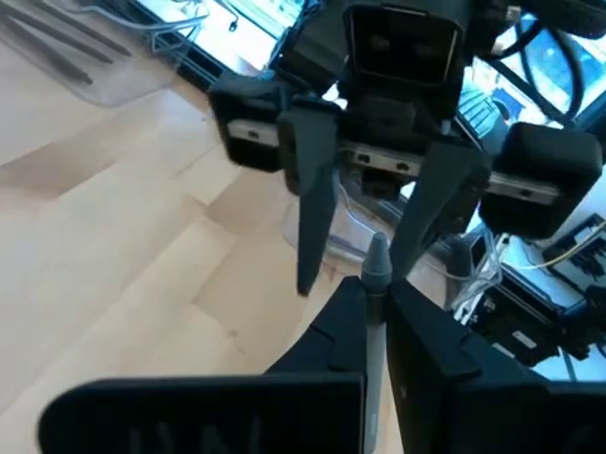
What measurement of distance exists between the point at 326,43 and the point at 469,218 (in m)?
0.378

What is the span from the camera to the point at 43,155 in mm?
387

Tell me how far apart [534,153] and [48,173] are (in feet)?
1.256

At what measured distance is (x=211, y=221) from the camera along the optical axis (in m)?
0.437

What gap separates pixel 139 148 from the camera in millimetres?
456

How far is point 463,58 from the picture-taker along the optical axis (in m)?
0.169

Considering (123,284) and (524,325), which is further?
(524,325)

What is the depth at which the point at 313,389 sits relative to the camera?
1.41 inches

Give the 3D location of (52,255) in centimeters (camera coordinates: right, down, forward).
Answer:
(-19.0, 2.2, 32.9)

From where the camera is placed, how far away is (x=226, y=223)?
1.463 ft

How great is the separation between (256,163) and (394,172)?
0.081 metres

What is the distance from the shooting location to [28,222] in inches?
13.32

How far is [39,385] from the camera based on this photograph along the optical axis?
0.269 meters

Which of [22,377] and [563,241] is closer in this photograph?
[22,377]

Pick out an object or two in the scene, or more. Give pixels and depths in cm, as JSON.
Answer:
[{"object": "grey pencil", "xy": [374, 273], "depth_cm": 9.9}]

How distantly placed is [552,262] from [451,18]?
330.0 centimetres

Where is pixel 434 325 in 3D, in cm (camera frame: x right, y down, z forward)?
(2.5, 1.9, 7.4)

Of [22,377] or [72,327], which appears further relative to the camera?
[72,327]
